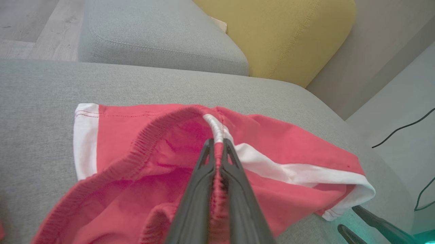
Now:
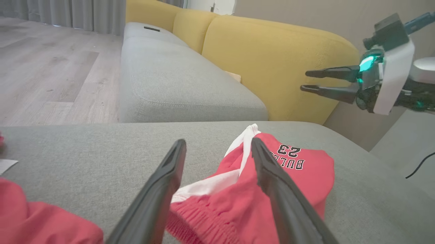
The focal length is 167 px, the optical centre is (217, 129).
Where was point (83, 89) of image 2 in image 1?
[47, 28]
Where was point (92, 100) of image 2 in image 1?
[57, 41]
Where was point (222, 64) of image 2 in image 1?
[208, 8]
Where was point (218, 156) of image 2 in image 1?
[164, 103]
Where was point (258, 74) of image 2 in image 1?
[245, 23]
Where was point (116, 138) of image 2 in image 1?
[45, 75]
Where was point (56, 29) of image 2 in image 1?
out of view
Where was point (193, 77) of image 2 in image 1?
[166, 17]
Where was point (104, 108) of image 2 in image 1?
[70, 51]
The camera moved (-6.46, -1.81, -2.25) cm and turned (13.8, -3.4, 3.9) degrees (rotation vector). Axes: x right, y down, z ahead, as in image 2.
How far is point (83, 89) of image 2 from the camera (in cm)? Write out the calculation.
Match in image 1: (47, 28)
Lens distortion: too large to triangulate
Depth ≈ 105.5 cm
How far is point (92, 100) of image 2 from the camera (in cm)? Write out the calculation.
Match in image 1: (57, 41)
Lens distortion: too large to triangulate
Depth ≈ 98.5 cm
